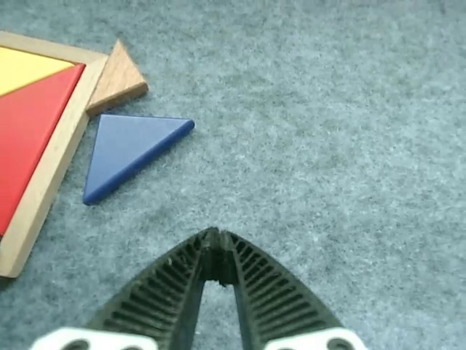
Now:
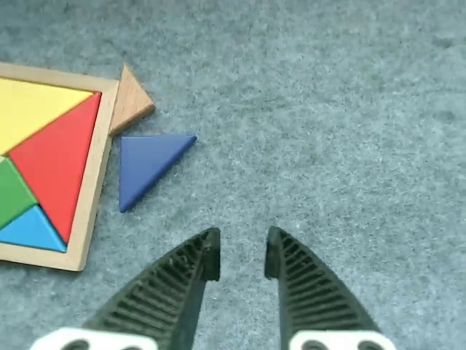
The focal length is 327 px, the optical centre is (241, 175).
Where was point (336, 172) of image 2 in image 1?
[363, 177]
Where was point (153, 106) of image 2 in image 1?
[145, 86]
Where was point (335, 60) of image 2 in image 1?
[356, 62]
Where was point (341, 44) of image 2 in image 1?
[362, 47]
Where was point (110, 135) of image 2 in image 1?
[87, 112]
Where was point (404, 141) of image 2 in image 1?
[441, 149]
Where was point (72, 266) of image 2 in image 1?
[2, 269]
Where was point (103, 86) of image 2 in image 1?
[88, 58]
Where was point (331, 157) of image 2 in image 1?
[356, 160]
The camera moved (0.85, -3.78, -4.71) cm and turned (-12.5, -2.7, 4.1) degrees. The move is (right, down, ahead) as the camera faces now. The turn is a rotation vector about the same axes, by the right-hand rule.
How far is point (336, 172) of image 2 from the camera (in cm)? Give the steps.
Same point in image 1: (363, 177)
Lens distortion: small
With the camera's turn undone = (363, 177) rotated by (12.5, 2.7, -4.1) degrees = (382, 94)
Parallax in y = 94 − 172 = -78 px
Pixels from centre = 94 − 175 = -81 px
Depth = (focal length × move down − pixels from centre × move ahead) / parallax = (327 × (-3.78) − (-81) × (-4.71)) / (-78) = (-1236.06 − 381.51) / (-78) = -1617.57 / (-78) = 20.7 cm
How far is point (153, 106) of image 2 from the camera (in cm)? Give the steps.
Same point in image 1: (145, 86)
Lens distortion: small
With the camera's turn undone = (145, 86) rotated by (12.5, 2.7, -4.1) degrees = (145, 12)
Parallax in y = 12 − 106 = -94 px
Pixels from centre = 12 − 175 = -163 px
Depth = (focal length × move down − pixels from centre × move ahead) / parallax = (327 × (-3.78) − (-163) × (-4.71)) / (-94) = (-1236.06 − 767.73) / (-94) = -2003.79 / (-94) = 21.3 cm
